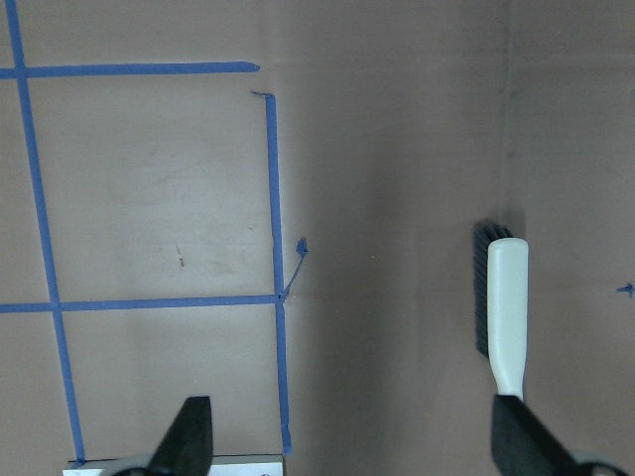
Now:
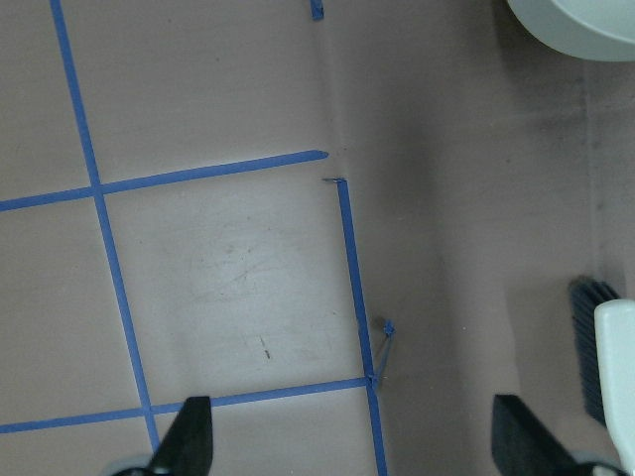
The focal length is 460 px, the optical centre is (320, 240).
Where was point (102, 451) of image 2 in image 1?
[5, 343]
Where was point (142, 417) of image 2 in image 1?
[49, 313]
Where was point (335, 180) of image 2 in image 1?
[264, 95]
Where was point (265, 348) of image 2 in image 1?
[180, 256]
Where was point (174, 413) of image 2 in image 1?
[82, 311]
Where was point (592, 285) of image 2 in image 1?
[494, 228]
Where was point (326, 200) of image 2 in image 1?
[254, 115]
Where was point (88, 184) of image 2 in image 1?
[12, 66]
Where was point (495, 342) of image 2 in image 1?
[400, 273]
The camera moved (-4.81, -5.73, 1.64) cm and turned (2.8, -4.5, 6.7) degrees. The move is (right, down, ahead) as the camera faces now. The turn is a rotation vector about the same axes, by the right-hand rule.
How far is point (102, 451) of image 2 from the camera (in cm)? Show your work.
Same point in image 1: (5, 343)
Lens distortion: small
With the camera's turn undone = (5, 343) rotated by (-2.8, 4.5, -6.7) degrees = (66, 394)
Parallax in y = 394 - 451 = -57 px
Pixels from centre = 394 - 240 = 154 px
Depth = (focal length * move down - pixels from centre * move ahead) / parallax = (460 * (-5.73) - 154 * 1.64) / (-57) = (-2635.8 - 252.56) / (-57) = -2888.36 / (-57) = 50.7 cm
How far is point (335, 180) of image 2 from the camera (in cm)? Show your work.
Same point in image 1: (264, 95)
Lens distortion: small
With the camera's turn undone = (264, 95) rotated by (-2.8, 4.5, -6.7) degrees = (286, 126)
Parallax in y = 126 - 180 = -54 px
Pixels from centre = 126 - 240 = -114 px
Depth = (focal length * move down - pixels from centre * move ahead) / parallax = (460 * (-5.73) - (-114) * 1.64) / (-54) = (-2635.8 - (-186.96)) / (-54) = -2448.84 / (-54) = 45.3 cm
